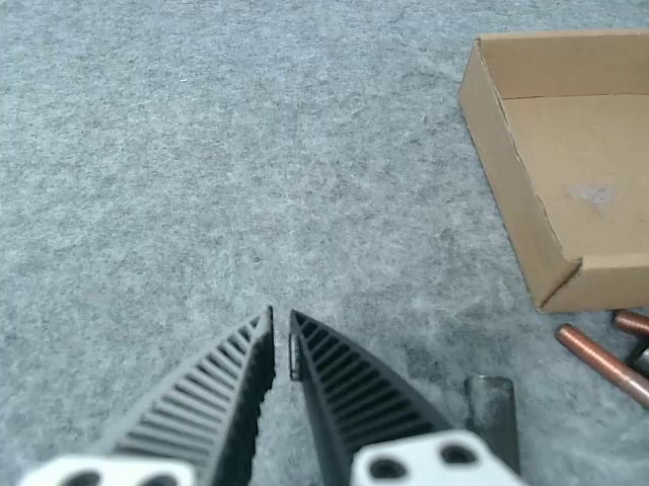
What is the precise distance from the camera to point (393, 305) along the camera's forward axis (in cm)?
20.0

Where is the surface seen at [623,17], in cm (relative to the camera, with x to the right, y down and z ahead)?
(20.4, -15.7, 31.0)

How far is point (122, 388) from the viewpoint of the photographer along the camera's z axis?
0.604ft

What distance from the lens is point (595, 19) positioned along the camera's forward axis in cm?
30.8

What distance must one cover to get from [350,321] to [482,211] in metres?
0.089

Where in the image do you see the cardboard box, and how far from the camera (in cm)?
[504,152], 22.0 cm

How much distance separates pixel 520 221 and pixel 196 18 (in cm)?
24.0

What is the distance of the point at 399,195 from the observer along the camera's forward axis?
22.6cm

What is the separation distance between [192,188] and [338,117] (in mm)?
88

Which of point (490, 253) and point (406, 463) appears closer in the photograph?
point (406, 463)

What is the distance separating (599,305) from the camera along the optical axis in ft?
0.647

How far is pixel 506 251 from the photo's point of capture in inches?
8.54

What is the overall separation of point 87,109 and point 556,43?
261 mm

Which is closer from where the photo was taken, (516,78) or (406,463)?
(406,463)

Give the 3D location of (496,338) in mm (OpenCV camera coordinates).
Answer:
(74, 39, 195)

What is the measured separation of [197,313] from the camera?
0.649 ft

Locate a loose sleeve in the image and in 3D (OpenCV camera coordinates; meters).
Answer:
[492, 404], at (0.063, 0.059, 0.173)

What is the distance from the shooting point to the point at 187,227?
0.218 m

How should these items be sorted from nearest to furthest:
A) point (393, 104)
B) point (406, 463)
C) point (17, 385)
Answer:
1. point (406, 463)
2. point (17, 385)
3. point (393, 104)
